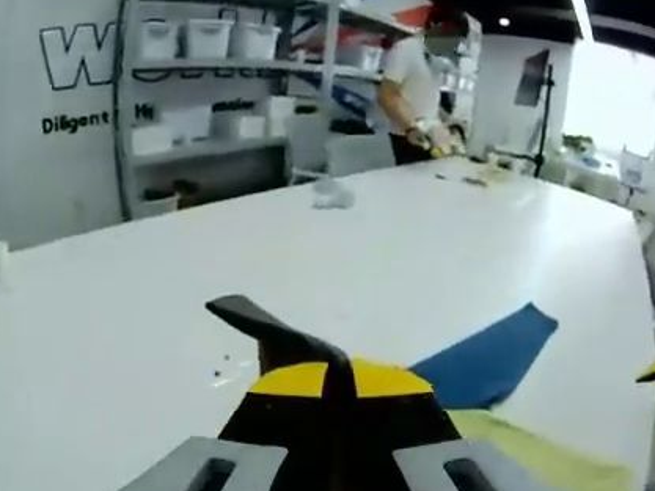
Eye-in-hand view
Question: Looking at this photo, what's the depth of the spot at (406, 218)? Give it in cm.
Answer: 97.1 cm

Question: How far away does the spot at (489, 98) sit from the point where this was shot? Give it in cm.
Answer: 452.1 cm

Question: Depth of the spot at (439, 325) from the viewer? Give it in cm.
Answer: 54.2 cm

Question: how far apart the spot at (489, 98) and the spot at (439, 325)
Give it in cm.
Answer: 526.3 cm

Question: Compute the depth of the spot at (470, 377) in camera coordinates. Give it in cm.
Answer: 42.6 cm

Question: Which is the closer of the two, the spot at (132, 27) or the spot at (558, 170)?
Answer: the spot at (132, 27)

Question: Could you tell me how far apart the spot at (256, 350) and the spot at (470, 377) really are? Give it in cm.
Answer: 31.2 cm

